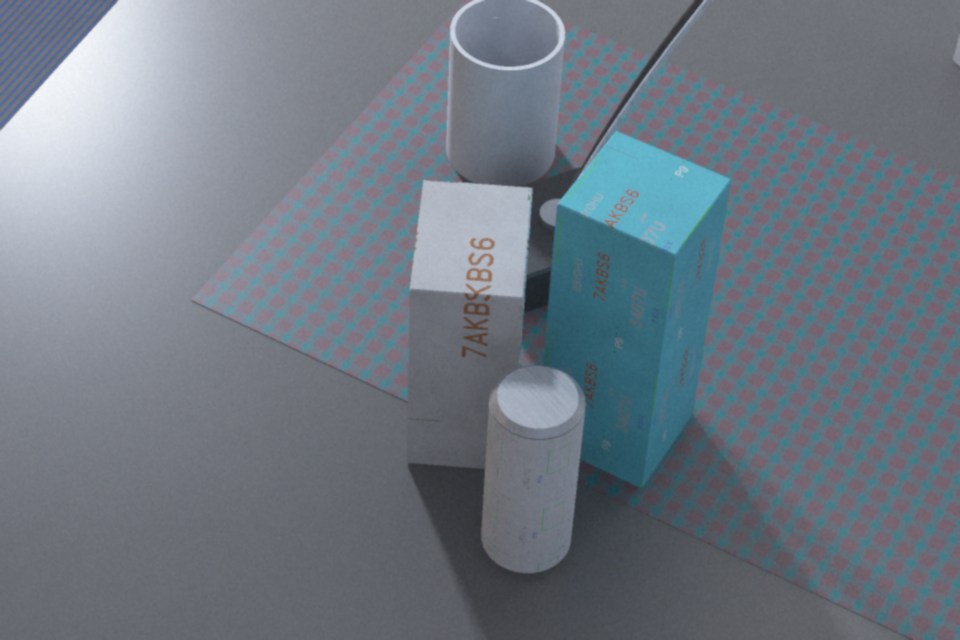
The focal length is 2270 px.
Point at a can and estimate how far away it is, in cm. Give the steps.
Position in the image: (531, 468)
Opposite edges: (485, 466), (577, 472)
Size in the image = √((577 − 485)² + (472 − 466)²) = 92 px
Physical size ≈ 5.2 cm
Depth = focal length × physical size / size in the image = 2270 × 5.2 / 92 = 128.3 cm
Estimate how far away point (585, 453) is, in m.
1.39
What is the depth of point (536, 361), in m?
1.45
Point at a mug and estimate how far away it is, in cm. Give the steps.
Position in the image: (504, 101)
Opposite edges: (448, 90), (559, 94)
Size in the image = √((559 − 448)² + (94 − 90)²) = 111 px
Physical size ≈ 7.4 cm
Depth = focal length × physical size / size in the image = 2270 × 7.4 / 111 = 151.3 cm
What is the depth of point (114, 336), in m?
1.45
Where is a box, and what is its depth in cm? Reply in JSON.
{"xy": [634, 298], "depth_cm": 127.0}
